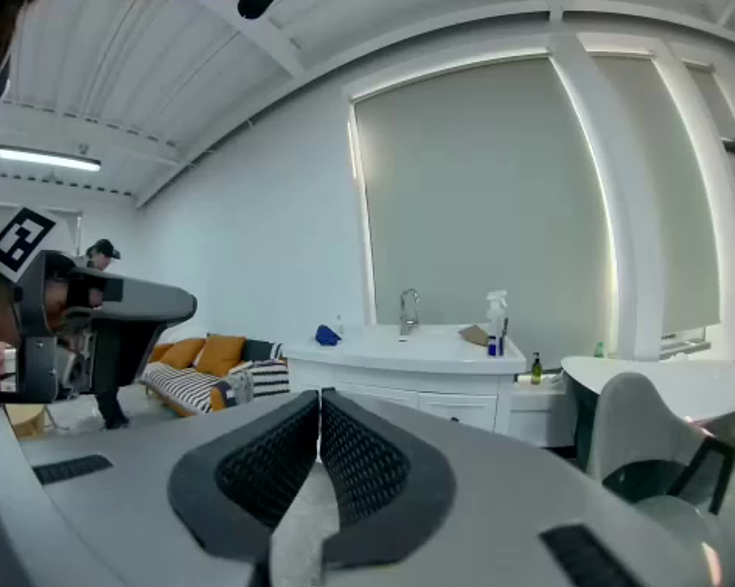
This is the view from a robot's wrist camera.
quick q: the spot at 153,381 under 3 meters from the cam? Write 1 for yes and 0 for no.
1

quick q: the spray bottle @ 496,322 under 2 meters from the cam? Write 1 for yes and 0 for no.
1

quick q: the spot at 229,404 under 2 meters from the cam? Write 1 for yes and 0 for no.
1

